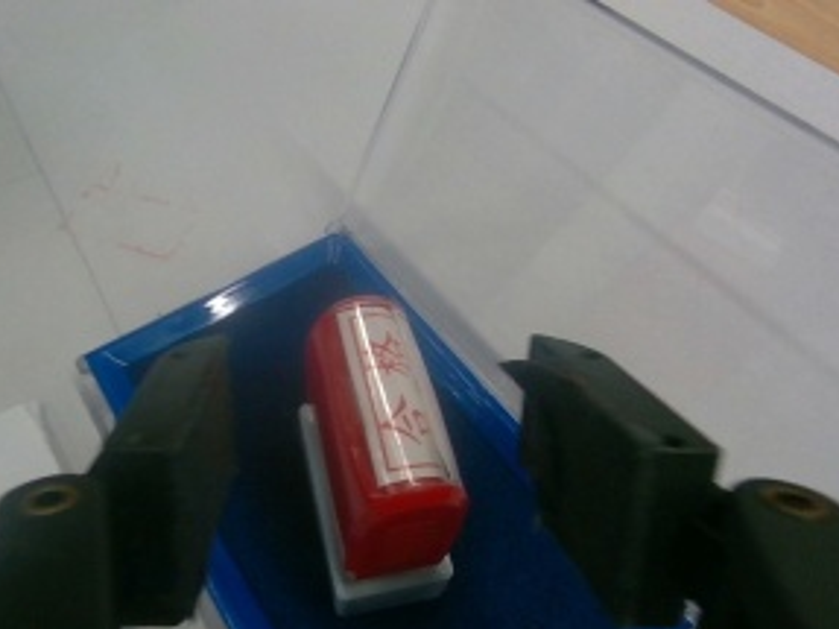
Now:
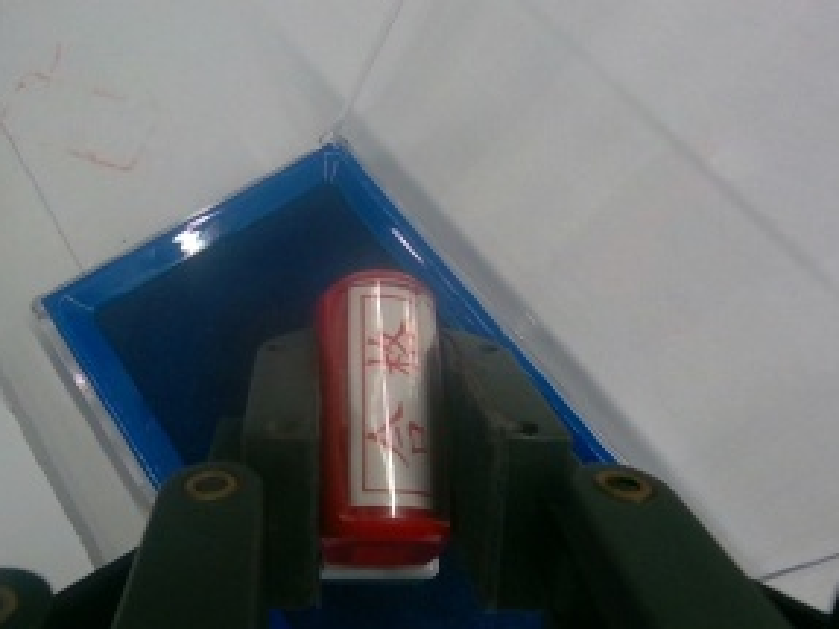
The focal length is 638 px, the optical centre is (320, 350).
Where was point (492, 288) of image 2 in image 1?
[481, 354]
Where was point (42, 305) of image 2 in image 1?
[85, 361]
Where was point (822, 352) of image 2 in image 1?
[803, 414]
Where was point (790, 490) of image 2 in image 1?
hidden
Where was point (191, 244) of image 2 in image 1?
[214, 312]
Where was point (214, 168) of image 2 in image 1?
[239, 256]
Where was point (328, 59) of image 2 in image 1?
[341, 170]
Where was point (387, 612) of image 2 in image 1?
out of view
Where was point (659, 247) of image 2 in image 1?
[638, 319]
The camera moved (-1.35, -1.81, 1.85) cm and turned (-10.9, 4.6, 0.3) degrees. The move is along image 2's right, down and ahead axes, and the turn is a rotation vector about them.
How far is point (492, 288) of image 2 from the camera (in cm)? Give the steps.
In image 1: (481, 354)
Lens distortion: small
Corrected for the turn = (481, 354) rotated by (10.9, -4.6, -0.3) degrees = (429, 231)
Disparity in x = 429 - 492 = -63 px
Pixels from centre = 429 - 320 = 109 px
Depth = (focal length * move right - pixels from centre * move ahead) / disparity = (638 * (-1.35) - 109 * 1.85) / (-63) = (-861.3 - 201.65) / (-63) = -1062.95 / (-63) = 16.9 cm
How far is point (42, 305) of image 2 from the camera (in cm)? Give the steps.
In image 1: (85, 361)
Lens distortion: small
Corrected for the turn = (85, 361) rotated by (10.9, -4.6, -0.3) degrees = (20, 238)
Disparity in y = 238 - 305 = -67 px
Pixels from centre = 238 - 350 = -112 px
Depth = (focal length * move down - pixels from centre * move ahead) / disparity = (638 * (-1.81) - (-112) * 1.85) / (-67) = (-1154.78 - (-207.2)) / (-67) = -947.58 / (-67) = 14.1 cm
